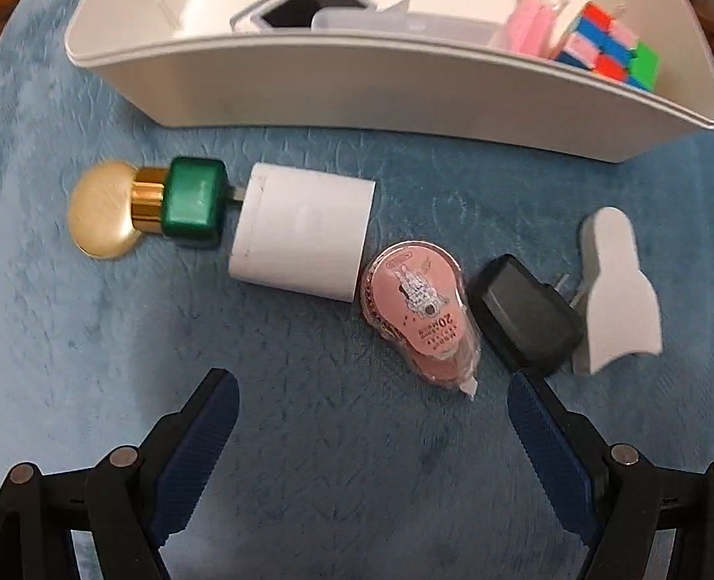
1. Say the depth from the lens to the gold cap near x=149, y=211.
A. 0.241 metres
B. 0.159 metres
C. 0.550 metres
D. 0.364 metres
B
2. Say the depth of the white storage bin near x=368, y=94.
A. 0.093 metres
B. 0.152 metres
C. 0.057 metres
B
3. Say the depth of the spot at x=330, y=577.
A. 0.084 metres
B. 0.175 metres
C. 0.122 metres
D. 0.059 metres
B
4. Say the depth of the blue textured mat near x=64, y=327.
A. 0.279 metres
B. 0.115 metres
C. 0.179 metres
C
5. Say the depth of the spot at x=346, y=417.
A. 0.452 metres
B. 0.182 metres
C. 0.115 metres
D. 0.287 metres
B
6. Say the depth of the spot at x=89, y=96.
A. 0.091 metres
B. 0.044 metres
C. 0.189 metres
C
